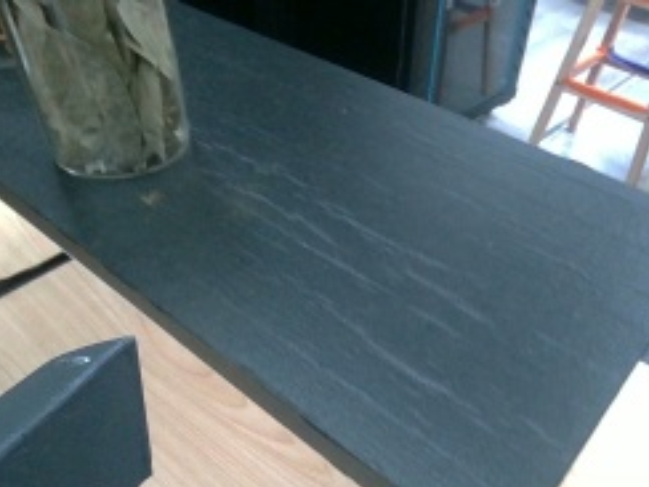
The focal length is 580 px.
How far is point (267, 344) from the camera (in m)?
0.206
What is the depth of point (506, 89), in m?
2.046
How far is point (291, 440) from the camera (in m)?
0.428
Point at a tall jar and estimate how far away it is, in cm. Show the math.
Location: (97, 86)
Endpoints: (33, 95), (176, 66)
Size in the image = √((176 − 33)² + (95 − 66)²) = 146 px
Real size ≈ 6.3 cm
Distance from the camera = focal length × real size ÷ size in the image = 580 × 6.3 ÷ 146 = 25.0 cm
